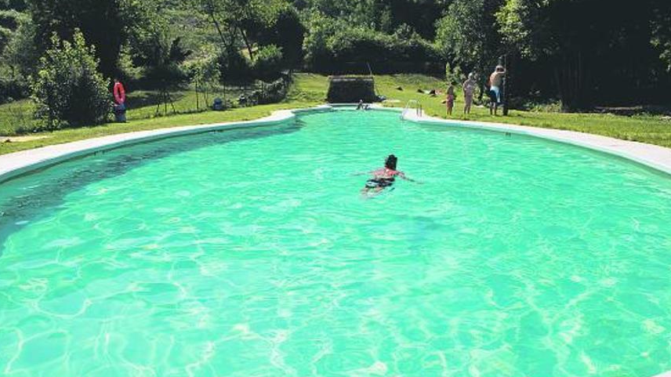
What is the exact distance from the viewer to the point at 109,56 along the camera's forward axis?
43536 mm

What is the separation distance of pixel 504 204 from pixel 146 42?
4212cm

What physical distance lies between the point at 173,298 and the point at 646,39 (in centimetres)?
2948

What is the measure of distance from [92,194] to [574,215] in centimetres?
1069

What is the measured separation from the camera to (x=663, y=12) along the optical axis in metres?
26.1

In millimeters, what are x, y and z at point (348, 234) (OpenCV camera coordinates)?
(242, 863, 10256)

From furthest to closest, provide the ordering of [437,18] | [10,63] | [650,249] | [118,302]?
[437,18] → [10,63] → [650,249] → [118,302]

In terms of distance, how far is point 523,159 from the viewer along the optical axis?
16.3 m

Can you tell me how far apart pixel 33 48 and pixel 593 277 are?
150 ft

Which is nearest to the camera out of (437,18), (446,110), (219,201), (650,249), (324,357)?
(324,357)

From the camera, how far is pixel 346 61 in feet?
168

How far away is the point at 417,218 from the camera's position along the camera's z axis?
36.7 feet

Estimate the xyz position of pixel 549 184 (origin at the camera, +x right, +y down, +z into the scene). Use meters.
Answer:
(5.30, -0.10, 13.56)

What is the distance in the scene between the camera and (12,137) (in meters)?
19.6

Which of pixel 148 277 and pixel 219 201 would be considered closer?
pixel 148 277

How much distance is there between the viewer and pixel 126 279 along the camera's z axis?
27.1ft

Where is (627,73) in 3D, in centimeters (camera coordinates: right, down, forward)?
(1641, -647, 3077)

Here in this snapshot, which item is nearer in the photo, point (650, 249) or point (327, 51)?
point (650, 249)

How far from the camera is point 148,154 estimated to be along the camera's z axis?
1746cm

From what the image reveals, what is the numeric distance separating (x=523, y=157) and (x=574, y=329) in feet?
35.1

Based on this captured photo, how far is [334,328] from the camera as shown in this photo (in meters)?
6.76

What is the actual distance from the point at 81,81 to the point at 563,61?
2413 cm

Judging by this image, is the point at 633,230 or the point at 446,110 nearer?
the point at 633,230
